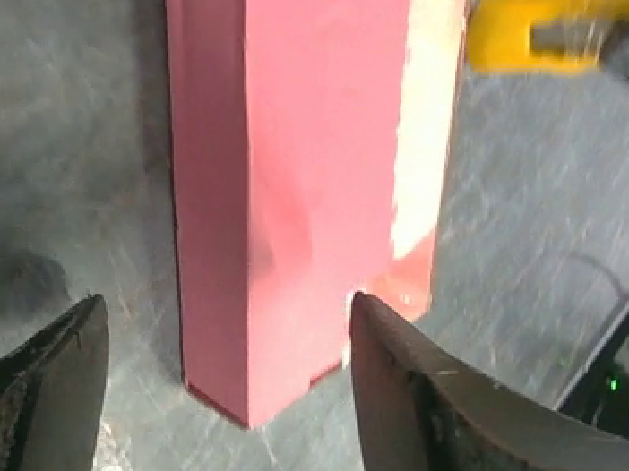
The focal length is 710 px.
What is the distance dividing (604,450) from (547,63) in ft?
0.439

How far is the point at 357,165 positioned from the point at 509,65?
5.6 cm

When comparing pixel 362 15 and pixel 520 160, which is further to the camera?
pixel 520 160

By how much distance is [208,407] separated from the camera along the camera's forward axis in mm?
201

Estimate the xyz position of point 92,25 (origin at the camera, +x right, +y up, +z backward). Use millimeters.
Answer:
(-43, 40, -130)

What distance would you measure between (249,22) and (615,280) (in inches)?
18.16

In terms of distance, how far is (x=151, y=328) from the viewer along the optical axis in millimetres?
171

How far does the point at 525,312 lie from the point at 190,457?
0.243 metres

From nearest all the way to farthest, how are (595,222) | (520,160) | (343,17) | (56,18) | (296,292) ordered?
1. (56,18)
2. (343,17)
3. (296,292)
4. (520,160)
5. (595,222)

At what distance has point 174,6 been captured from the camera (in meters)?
0.137

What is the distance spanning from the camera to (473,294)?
0.326 m

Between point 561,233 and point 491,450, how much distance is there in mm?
340

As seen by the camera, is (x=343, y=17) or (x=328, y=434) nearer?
(x=343, y=17)

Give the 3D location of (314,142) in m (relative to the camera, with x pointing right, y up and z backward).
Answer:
(0.000, 0.020, -0.152)

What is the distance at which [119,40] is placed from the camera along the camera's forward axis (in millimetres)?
136

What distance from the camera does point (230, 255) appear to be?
0.154 meters

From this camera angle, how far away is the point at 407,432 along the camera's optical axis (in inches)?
3.98

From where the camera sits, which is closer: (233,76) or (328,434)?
(233,76)

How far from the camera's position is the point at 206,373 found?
17.7cm

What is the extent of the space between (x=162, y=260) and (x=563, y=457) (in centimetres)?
11.4

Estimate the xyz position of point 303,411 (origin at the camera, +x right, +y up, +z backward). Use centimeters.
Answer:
(-0.4, -6.0, -24.3)

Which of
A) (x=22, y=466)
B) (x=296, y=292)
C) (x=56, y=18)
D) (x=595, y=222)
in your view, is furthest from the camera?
(x=595, y=222)

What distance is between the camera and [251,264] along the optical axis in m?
0.152
